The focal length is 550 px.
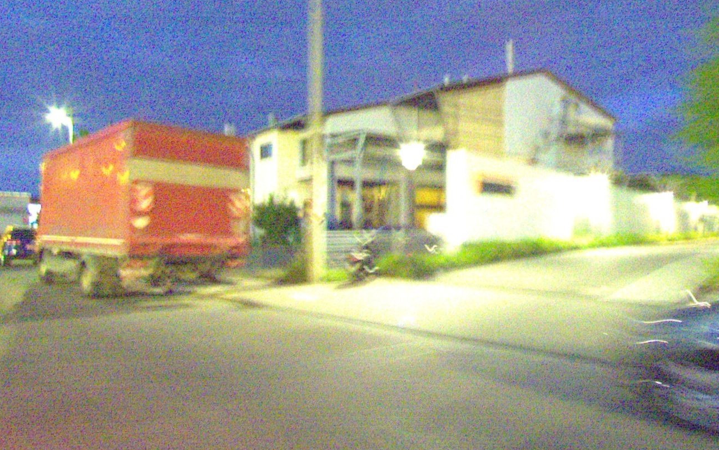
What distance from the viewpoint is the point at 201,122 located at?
11626mm

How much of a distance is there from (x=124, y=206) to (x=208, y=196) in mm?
1640

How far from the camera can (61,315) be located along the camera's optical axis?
1029 cm

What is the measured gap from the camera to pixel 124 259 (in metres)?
12.4

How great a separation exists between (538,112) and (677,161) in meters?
28.4

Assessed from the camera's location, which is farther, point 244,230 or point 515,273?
point 515,273

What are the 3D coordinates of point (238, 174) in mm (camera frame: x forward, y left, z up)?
(12295, 2610, 1067)

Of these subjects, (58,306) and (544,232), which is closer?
(58,306)

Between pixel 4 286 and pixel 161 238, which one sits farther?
pixel 4 286

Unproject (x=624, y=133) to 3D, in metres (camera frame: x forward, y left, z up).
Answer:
(37.02, -18.35, 6.12)

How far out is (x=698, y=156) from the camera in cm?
1270

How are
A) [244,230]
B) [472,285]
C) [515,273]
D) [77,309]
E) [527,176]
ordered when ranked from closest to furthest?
1. [77,309]
2. [244,230]
3. [472,285]
4. [515,273]
5. [527,176]

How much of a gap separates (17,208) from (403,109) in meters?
26.9

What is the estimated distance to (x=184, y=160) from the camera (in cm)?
1159

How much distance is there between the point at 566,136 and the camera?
3746cm

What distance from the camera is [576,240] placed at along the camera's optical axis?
999 inches

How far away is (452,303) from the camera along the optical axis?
11197 millimetres

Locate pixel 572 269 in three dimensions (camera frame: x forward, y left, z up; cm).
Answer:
(1613, -636, -128)

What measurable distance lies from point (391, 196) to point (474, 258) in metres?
23.9

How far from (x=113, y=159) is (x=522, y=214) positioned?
51.6 ft

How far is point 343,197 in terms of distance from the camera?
40.0m

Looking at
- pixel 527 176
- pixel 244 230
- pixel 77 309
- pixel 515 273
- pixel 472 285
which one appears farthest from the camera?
pixel 527 176

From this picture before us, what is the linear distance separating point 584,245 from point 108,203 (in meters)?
21.2
